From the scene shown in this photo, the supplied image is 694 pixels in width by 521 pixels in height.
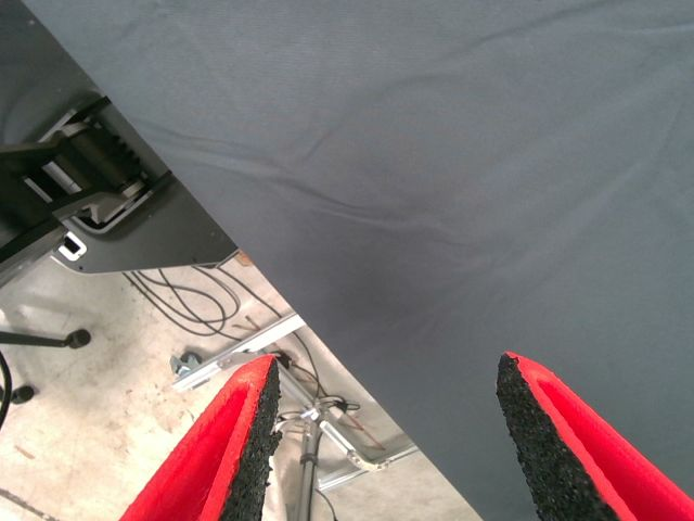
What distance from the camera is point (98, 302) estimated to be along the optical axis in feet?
4.706

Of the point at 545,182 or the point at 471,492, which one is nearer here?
the point at 545,182

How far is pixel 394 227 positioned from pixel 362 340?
0.330 ft

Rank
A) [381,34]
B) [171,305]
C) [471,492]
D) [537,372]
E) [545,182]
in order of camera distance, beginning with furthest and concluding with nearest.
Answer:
[171,305], [471,492], [545,182], [381,34], [537,372]

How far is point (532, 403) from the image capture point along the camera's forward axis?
0.077 meters

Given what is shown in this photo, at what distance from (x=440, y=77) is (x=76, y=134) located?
0.780 meters

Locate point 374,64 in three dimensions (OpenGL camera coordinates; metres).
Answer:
(0.015, 0.120, -0.246)

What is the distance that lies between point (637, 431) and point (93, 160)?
3.028ft

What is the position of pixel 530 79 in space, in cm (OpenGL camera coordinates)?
(10.9, 11.2, -24.8)

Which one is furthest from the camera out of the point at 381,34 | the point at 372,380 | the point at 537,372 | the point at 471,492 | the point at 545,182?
the point at 471,492

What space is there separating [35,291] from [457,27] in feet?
5.442

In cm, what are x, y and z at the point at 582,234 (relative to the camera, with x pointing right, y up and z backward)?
(16.4, 2.3, -29.2)

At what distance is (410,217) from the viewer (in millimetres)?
290

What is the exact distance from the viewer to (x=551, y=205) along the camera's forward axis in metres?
0.283

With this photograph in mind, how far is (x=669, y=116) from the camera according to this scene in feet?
0.838

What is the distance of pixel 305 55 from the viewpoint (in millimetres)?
245

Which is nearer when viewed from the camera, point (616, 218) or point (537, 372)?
point (537, 372)

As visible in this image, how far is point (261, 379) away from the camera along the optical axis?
0.278 ft

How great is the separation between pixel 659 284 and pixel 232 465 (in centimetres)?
35.1

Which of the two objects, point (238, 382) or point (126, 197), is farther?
point (126, 197)

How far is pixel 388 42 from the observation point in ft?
0.791

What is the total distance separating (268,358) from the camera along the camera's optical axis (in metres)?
0.090

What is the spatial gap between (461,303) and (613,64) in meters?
0.180
